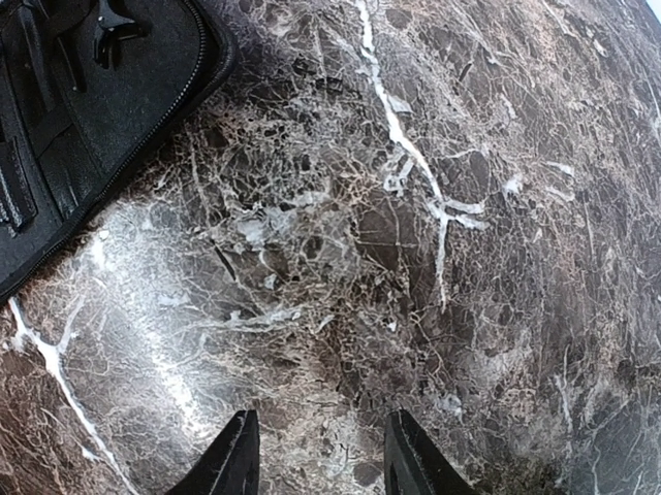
**If the gripper shifted slightly left, as seen from its camera, would its distance to the dark clip at (116, 28) become larger or smaller?
[A] smaller
[B] larger**
A

**If the gripper closed right now aiming at the dark clip at (116, 28), on which side of the dark clip at (116, 28), from the camera's view, would the gripper close, right or left?
[A] left
[B] right**
B

